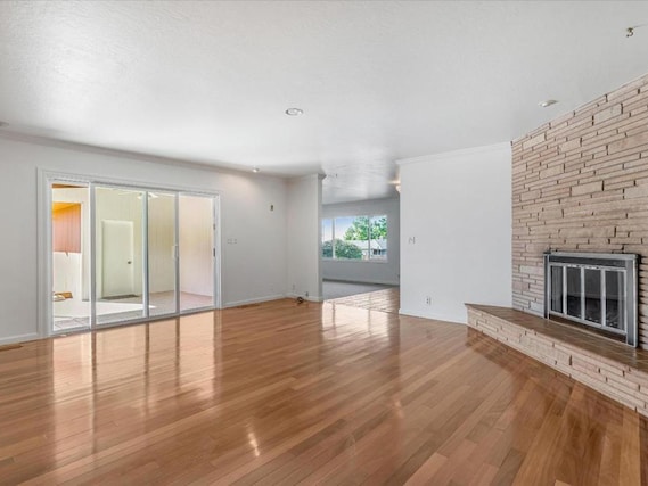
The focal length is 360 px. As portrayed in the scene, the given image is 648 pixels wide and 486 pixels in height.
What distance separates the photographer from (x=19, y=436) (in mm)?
2253

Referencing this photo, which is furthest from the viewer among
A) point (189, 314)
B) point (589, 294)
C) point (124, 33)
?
point (189, 314)

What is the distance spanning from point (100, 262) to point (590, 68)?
6.14m

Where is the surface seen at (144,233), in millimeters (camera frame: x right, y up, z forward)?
(-2782, 144, 5642)

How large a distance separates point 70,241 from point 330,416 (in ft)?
15.2

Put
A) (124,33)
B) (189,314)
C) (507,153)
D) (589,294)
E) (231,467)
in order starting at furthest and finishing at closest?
(189,314) > (507,153) > (589,294) > (124,33) > (231,467)

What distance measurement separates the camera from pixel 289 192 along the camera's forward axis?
762cm

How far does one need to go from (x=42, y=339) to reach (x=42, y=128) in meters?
2.56

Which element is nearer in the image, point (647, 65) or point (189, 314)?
point (647, 65)

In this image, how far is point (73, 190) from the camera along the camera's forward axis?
511 cm

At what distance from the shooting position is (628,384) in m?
2.46

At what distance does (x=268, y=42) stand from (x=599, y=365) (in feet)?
11.2

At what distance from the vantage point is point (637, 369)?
2.40 m

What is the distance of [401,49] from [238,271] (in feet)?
17.0

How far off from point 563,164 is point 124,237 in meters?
5.96

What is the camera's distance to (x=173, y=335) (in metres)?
4.68

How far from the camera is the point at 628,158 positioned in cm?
294

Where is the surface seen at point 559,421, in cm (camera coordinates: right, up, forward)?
(154, -117, 227)

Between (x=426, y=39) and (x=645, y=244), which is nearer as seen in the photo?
(x=426, y=39)

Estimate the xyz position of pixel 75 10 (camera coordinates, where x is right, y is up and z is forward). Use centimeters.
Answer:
(-139, 131, 206)

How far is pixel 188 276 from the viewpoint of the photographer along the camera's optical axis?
6.24 meters

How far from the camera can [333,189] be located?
8.64m

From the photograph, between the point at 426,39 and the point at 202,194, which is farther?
the point at 202,194
